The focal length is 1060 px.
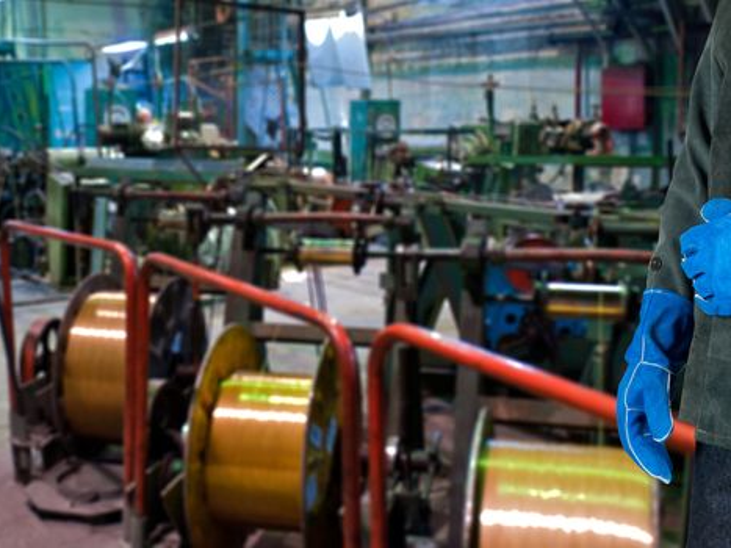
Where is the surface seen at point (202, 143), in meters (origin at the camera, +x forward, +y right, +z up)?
(11.50, -1.73, 1.40)

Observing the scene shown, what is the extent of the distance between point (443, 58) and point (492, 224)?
13.9 m

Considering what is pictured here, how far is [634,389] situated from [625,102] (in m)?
15.8

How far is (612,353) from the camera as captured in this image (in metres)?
5.29

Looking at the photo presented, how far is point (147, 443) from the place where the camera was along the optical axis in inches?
184

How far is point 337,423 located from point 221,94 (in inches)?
398

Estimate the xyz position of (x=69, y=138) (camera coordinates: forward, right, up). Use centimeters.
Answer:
(1641, -446, 205)

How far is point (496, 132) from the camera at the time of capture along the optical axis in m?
13.4

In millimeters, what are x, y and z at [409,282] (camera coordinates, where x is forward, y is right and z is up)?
(4362, 181, -35)

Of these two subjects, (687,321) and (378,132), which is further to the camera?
(378,132)

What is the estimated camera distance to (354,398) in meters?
3.43

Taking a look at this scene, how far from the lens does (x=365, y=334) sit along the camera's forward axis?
4.99 meters

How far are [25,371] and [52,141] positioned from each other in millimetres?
10226

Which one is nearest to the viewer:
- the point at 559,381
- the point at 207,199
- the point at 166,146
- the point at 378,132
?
the point at 559,381

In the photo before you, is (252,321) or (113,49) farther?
(113,49)

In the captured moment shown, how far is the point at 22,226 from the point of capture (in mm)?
5607

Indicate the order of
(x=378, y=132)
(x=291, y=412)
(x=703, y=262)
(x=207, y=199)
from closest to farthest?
(x=703, y=262) → (x=291, y=412) → (x=207, y=199) → (x=378, y=132)

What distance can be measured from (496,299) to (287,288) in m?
7.85

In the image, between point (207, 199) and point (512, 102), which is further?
point (512, 102)

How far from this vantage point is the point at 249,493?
4.37 metres

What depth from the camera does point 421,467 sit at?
4.20 meters

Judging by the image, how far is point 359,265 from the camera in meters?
4.59

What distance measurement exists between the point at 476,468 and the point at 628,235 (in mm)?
2270
